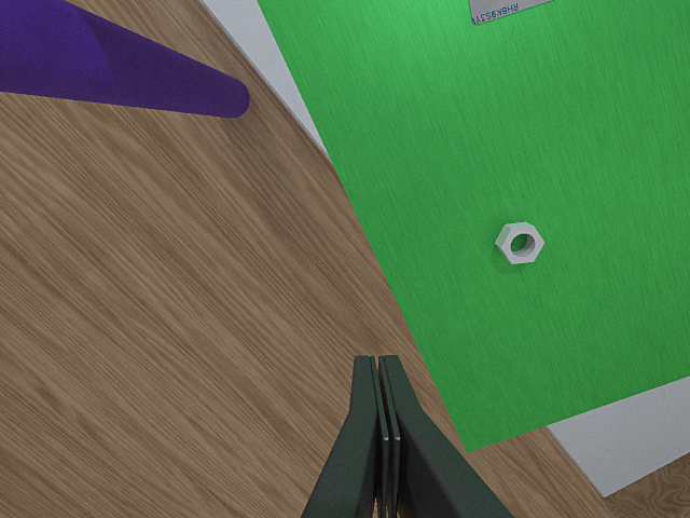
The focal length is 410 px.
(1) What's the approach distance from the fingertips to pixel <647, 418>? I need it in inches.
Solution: 7.3 inches from the fingertips.
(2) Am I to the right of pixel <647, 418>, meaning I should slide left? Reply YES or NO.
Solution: NO
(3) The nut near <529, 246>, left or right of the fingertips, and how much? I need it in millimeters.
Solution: For the nut near <529, 246>: 125 millimeters right.
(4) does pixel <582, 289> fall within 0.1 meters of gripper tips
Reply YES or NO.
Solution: NO
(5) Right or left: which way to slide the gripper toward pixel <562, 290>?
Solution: That's right.
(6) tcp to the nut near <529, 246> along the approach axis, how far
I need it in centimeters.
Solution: Looks like 18.0 centimeters.
